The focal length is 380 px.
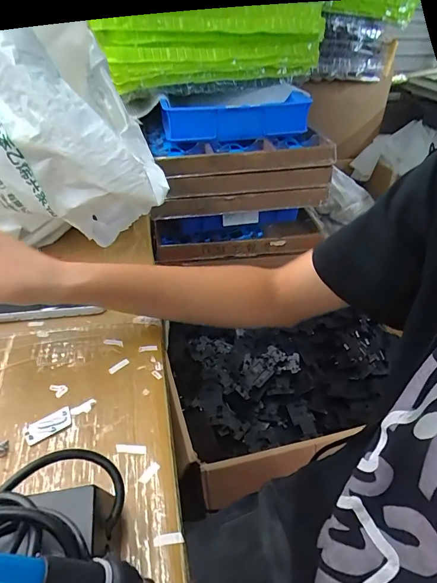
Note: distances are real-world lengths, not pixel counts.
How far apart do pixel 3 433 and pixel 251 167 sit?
0.78 m

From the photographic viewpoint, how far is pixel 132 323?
0.39m

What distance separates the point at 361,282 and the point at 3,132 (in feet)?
1.21

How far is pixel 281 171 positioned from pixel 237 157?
116mm

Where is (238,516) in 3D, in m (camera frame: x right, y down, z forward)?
(0.024, 0.266, 0.447)

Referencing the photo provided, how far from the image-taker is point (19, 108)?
0.36 m

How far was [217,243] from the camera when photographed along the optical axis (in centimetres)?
101.3

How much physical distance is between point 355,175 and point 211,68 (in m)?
1.15

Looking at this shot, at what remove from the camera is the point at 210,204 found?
3.099 ft

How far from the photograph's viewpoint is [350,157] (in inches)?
73.62

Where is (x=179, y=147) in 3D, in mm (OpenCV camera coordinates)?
(-96, -355, 932)

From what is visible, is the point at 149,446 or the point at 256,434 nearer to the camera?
the point at 149,446

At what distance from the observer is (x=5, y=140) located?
37.3 centimetres

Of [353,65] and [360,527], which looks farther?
[353,65]

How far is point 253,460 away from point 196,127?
74.6 centimetres

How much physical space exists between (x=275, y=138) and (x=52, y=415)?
87.9cm

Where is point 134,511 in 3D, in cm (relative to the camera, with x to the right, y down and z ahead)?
(-5.7, 14.9, 25.6)

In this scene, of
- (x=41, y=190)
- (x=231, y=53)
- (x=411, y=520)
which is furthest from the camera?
(x=231, y=53)

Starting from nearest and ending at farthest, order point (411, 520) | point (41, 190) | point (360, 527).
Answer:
point (411, 520)
point (360, 527)
point (41, 190)

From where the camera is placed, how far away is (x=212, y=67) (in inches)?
39.11

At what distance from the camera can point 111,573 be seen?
168mm

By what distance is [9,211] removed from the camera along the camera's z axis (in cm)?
43.9
